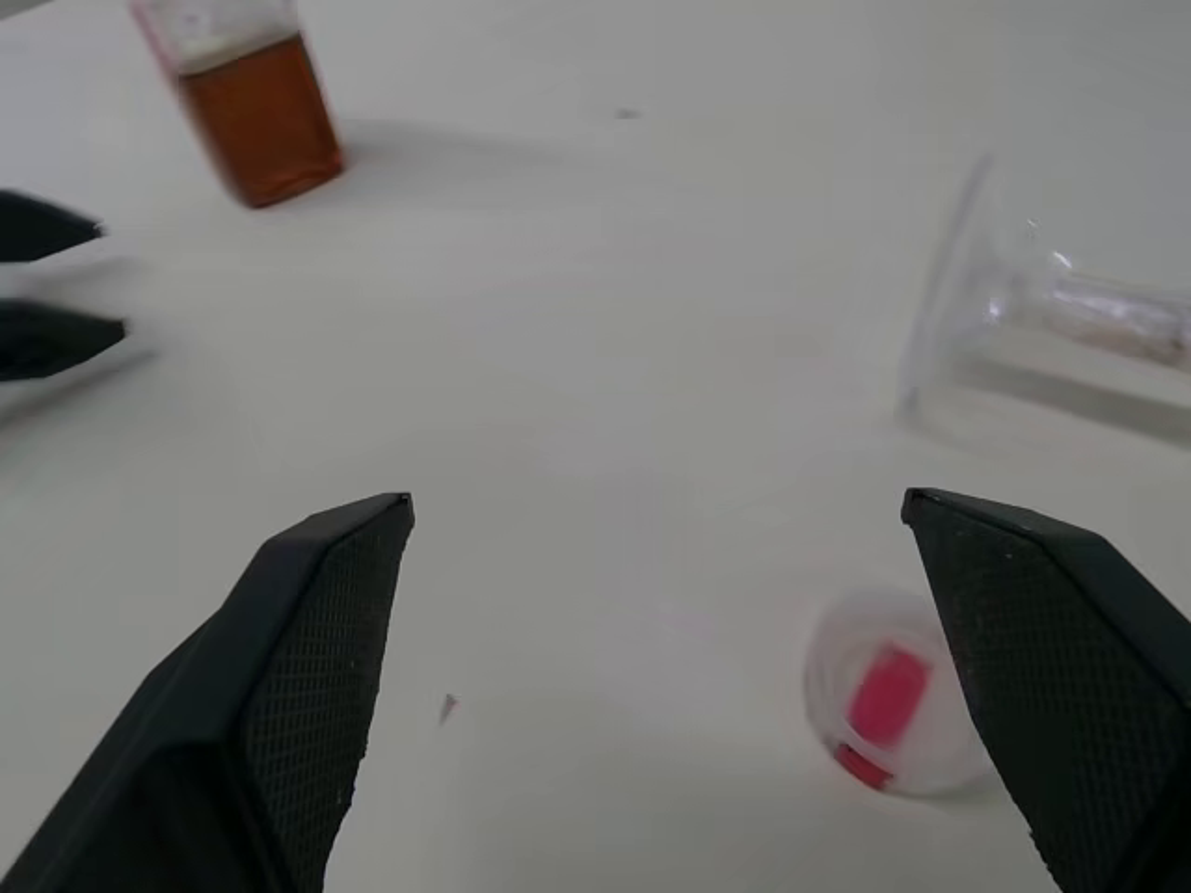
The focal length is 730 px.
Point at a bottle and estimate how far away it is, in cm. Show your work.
Pixel: (233, 56)
Edge pixels: (189, 112), (306, 51)
Size in the image = √((306 − 189)² + (112 − 51)²) = 132 px
Real size ≈ 5.4 cm
Distance from the camera = focal length × real size ÷ size in the image = 730 × 5.4 ÷ 132 = 29.9 cm
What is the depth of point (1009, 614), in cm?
7.9
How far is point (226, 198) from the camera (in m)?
0.340
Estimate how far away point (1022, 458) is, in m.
0.199
